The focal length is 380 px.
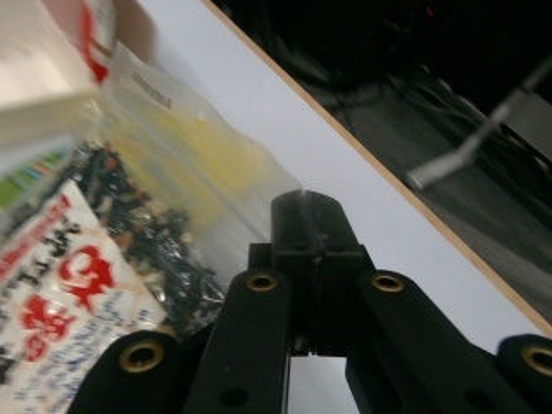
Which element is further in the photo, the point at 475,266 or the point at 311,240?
the point at 475,266

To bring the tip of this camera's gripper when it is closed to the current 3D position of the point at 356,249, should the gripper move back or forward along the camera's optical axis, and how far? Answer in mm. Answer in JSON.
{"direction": "back", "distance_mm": 31}

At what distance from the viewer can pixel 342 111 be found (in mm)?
1652

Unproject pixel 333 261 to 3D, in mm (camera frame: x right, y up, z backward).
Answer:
(12, -11, -79)

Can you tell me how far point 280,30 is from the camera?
1620mm

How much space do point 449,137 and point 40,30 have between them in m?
1.78

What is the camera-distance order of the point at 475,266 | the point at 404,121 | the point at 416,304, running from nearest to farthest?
the point at 416,304, the point at 475,266, the point at 404,121

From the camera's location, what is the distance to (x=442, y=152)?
5.587ft

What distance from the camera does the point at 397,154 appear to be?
1587 millimetres

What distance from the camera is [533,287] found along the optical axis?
4.529 feet

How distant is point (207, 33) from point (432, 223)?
397mm

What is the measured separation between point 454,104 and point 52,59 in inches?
78.76

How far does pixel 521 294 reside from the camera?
4.414 feet

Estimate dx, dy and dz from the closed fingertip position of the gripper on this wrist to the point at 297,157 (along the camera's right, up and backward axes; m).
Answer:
(0.019, 0.062, -0.315)

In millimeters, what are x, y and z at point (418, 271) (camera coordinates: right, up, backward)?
(142, -65, -378)

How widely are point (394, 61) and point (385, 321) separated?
201.2 centimetres

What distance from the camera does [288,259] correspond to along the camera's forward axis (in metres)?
0.08

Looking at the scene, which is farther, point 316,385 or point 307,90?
point 307,90

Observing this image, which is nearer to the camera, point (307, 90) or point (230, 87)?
point (230, 87)

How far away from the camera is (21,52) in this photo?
0.39 metres

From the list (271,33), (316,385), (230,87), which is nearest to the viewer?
(316,385)

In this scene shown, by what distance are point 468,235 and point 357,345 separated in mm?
1539

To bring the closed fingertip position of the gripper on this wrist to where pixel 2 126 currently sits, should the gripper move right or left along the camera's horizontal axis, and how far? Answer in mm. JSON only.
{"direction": "left", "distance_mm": 229}

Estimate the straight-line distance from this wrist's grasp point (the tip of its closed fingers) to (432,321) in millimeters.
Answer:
56

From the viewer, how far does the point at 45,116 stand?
31.6 cm

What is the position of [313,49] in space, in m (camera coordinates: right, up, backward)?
(0.157, 0.673, -1.600)

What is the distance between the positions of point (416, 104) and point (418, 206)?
1.62m
